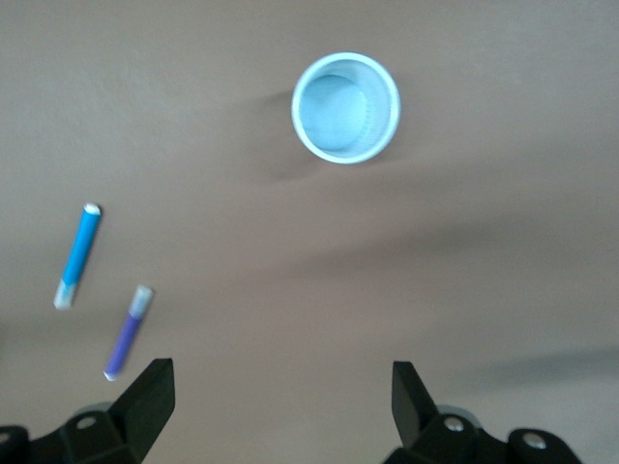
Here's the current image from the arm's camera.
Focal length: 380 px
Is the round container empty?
Yes, it looks empty.
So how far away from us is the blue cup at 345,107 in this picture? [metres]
0.402
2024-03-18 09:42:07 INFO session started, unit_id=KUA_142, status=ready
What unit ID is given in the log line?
KUA_142
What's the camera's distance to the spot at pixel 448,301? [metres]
0.478
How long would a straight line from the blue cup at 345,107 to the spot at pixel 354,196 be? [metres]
0.099
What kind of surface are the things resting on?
A plain, smooth greyish-beige surface
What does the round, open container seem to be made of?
It seems to be made of plastic.
